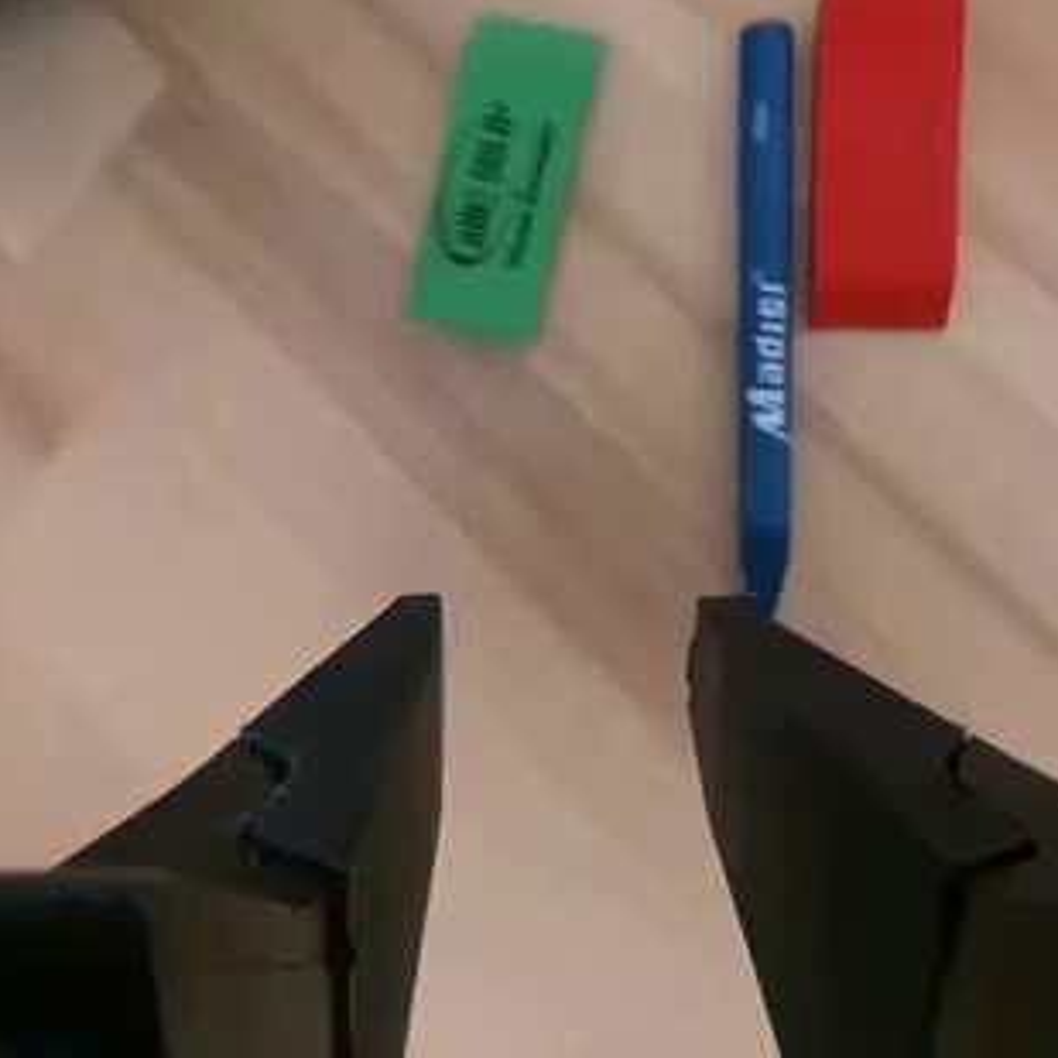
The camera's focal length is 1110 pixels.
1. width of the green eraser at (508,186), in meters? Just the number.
0.021
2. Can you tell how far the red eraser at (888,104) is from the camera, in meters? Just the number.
0.159
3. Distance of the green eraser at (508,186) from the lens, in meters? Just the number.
0.170
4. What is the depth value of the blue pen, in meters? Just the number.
0.163
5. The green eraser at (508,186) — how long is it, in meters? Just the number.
0.049
